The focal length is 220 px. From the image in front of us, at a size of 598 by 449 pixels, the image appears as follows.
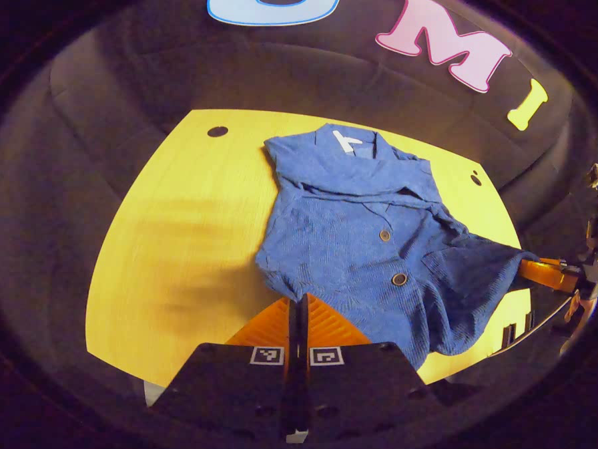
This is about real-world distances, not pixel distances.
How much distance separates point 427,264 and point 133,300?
1.619 feet

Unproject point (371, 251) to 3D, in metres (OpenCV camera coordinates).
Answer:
(0.116, 0.049, 0.325)

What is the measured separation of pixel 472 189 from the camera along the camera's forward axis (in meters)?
0.512

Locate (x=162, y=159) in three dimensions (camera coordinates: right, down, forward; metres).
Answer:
(-0.330, -0.179, 0.418)

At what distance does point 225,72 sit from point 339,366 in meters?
0.651

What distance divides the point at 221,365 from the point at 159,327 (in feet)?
0.900

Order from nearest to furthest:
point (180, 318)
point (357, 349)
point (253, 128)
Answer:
point (357, 349) < point (180, 318) < point (253, 128)

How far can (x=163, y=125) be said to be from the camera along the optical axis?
1.780 ft

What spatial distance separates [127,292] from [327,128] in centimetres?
61.8

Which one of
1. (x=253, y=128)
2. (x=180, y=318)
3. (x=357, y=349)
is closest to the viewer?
(x=357, y=349)

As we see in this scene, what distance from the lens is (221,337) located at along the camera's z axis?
0.798 ft

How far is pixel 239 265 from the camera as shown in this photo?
1.002 feet

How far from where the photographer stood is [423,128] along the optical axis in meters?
0.545

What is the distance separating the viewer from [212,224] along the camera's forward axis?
0.338 m

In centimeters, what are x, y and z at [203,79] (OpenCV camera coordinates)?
(-25.9, -45.0, 40.9)

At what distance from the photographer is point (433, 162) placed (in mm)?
543

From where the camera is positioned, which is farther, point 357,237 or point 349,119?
point 349,119

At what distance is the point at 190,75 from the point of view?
0.384 meters

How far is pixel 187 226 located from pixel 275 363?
32.7 centimetres

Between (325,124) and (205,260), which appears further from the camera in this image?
(325,124)

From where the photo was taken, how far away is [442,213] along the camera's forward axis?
0.370 m

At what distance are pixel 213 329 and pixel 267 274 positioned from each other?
0.125 metres

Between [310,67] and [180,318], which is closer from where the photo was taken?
[180,318]
